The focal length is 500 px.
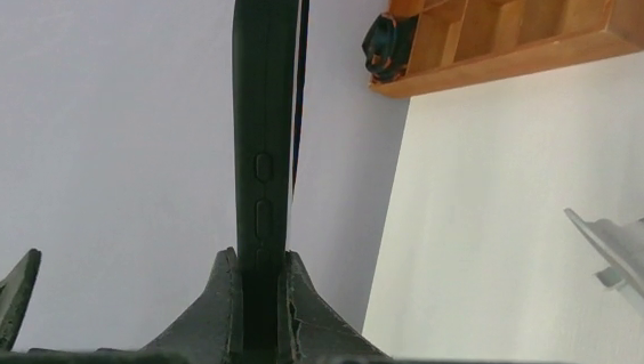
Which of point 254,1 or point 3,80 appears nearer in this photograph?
point 254,1

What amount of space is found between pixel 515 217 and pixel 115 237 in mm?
444

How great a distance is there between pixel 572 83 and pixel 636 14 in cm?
7.5

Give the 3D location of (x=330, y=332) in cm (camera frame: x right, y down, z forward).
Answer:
(0.1, 2.6, 8.5)

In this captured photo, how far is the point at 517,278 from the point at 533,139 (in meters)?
0.13

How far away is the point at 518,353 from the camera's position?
0.45m

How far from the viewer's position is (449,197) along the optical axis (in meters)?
0.57

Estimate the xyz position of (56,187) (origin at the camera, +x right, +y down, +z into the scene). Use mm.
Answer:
(-311, 6, 548)

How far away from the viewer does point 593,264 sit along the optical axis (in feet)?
1.34

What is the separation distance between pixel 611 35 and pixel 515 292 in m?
0.23

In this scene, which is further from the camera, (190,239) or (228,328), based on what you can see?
(190,239)

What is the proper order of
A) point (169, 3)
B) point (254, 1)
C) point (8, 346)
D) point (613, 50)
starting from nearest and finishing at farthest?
point (254, 1) → point (8, 346) → point (613, 50) → point (169, 3)

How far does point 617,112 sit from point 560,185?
7.2 centimetres

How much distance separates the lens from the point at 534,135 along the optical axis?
1.622 feet

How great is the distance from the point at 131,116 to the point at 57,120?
0.09 meters

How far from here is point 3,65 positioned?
0.53 meters

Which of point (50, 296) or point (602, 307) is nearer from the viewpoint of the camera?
point (602, 307)

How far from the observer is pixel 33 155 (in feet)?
1.76

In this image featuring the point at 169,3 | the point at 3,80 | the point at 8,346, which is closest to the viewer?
the point at 8,346

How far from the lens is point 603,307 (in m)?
0.39

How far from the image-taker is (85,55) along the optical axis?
564 mm

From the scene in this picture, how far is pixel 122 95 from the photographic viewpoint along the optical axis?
0.58m

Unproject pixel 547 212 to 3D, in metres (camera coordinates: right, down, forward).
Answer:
(0.197, 0.028, 0.458)
